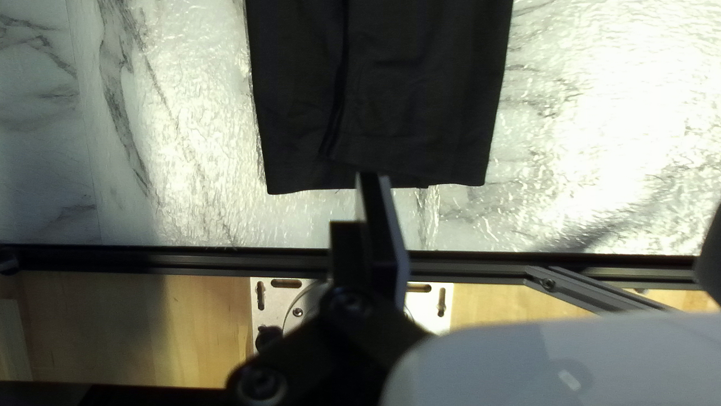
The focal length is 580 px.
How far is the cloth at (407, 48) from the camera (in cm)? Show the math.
True size ~ 19.9 cm
Edge pixels: (249, 48), (505, 48)
Size in the image = 505 - 249 = 256 px
Depth = focal length * true size / size in the image = 580 * 19.9 / 256 = 45.1 cm
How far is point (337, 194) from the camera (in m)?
0.500
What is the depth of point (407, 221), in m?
0.503
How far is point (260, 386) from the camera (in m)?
0.096
